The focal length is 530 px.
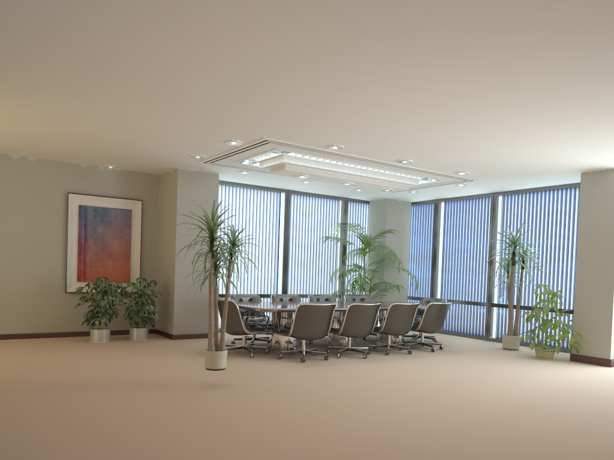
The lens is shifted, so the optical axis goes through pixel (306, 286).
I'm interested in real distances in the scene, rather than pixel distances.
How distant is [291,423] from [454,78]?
332 cm

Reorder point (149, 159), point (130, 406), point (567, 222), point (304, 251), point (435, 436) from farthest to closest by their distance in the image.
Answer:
point (304, 251) → point (567, 222) → point (149, 159) → point (130, 406) → point (435, 436)

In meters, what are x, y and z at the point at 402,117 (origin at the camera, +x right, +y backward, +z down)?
(1.06, -5.84, -1.86)

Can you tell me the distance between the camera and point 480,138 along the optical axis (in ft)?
21.6

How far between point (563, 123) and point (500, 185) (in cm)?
414

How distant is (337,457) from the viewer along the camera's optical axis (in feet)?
12.3

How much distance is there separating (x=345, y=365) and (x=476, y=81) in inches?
163

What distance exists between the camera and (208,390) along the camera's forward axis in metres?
5.65

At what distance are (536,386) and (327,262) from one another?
6.54 metres

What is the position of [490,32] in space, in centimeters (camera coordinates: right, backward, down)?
(129, -372, -179)

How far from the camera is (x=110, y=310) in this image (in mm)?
9673

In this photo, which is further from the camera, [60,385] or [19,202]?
[19,202]

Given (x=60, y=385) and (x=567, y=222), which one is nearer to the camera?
(x=60, y=385)

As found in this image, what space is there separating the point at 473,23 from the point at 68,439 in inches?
163

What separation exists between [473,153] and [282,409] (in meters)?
4.63

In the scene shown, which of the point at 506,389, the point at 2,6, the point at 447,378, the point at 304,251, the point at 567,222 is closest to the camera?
the point at 2,6

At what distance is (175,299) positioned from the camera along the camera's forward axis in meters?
9.40

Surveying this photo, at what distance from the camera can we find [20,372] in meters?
6.22

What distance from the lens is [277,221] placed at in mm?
11430

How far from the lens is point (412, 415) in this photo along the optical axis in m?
4.93

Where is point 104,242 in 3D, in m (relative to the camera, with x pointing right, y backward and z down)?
(-3.64, -9.52, -0.79)

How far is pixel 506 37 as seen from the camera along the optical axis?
3797mm
